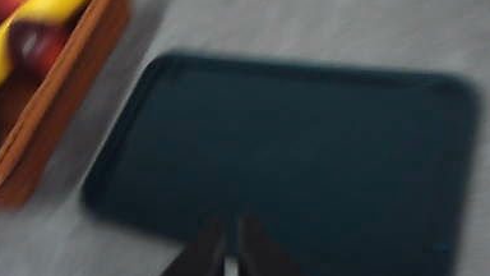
Prompt: How far ahead, along the approach direction, is the dark tray at column 294, row 165 from the gripper fingers?
Response: 249 millimeters

Prompt: Which direction, left or right, aligns the end effector with the dark tray at column 294, row 165?
Response: right

